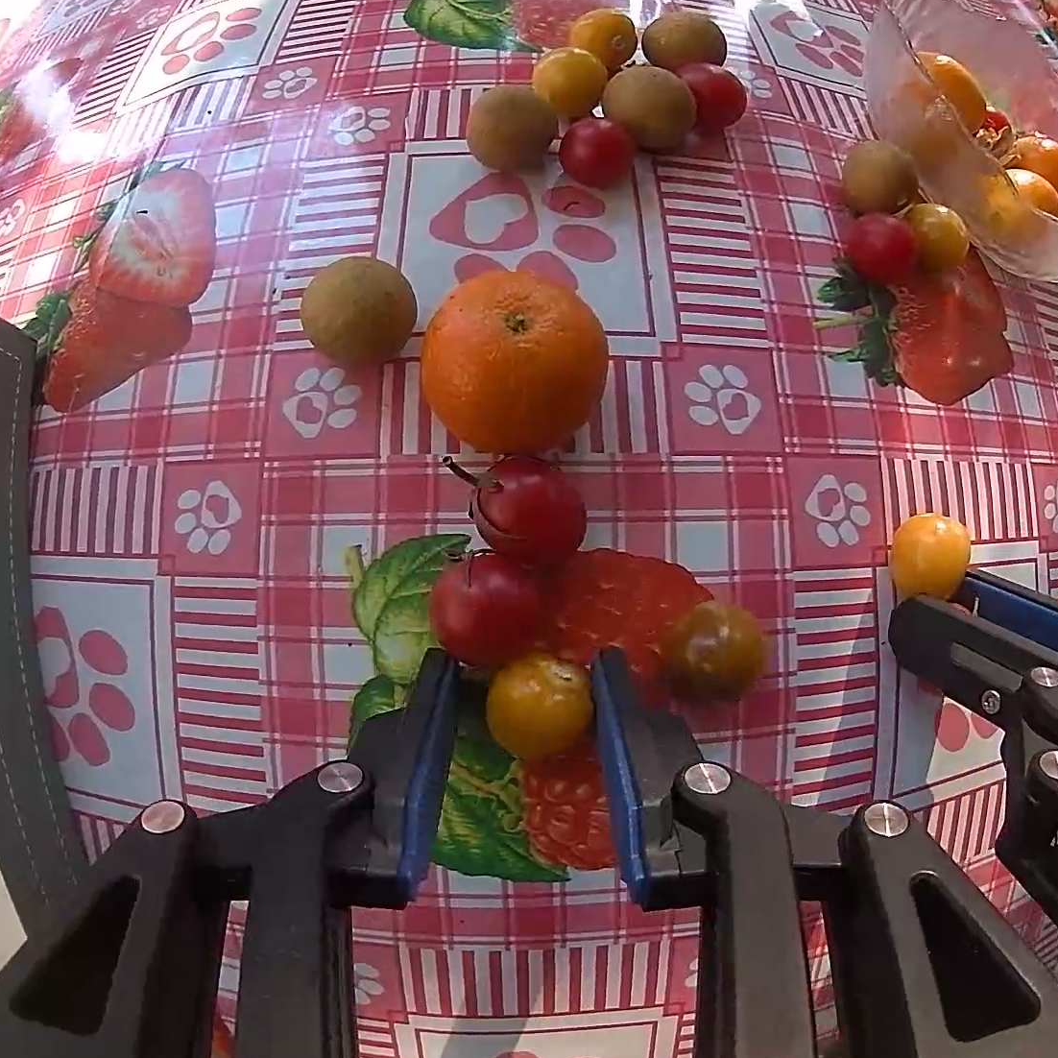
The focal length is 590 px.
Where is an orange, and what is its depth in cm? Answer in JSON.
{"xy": [513, 359], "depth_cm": 10.7}
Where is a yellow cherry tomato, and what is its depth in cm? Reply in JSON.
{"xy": [540, 705], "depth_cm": 11.0}
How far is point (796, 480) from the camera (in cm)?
13.6
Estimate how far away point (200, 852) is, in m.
0.063
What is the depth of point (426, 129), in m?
0.151
